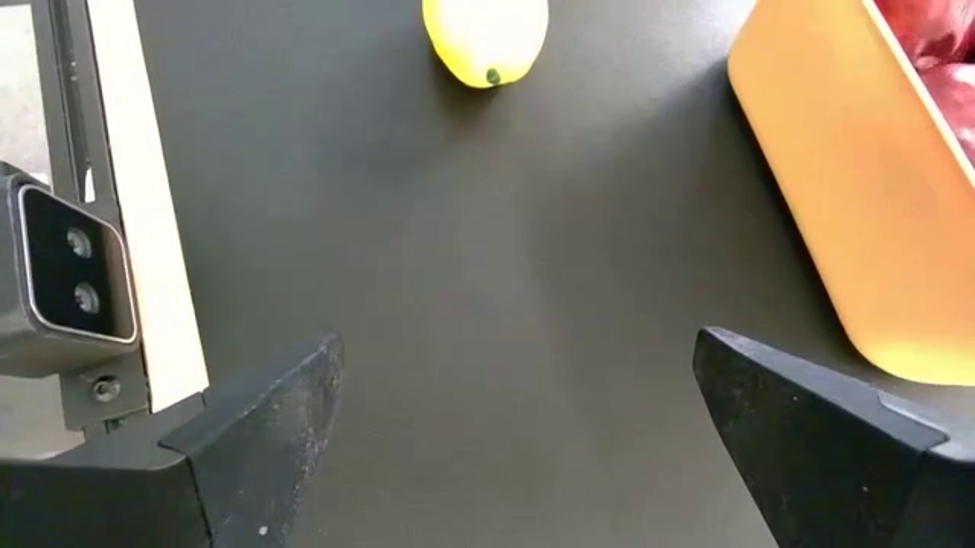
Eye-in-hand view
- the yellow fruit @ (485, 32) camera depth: 193 mm
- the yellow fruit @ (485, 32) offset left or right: left by 11 mm
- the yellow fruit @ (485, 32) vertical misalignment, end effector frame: up by 77 mm
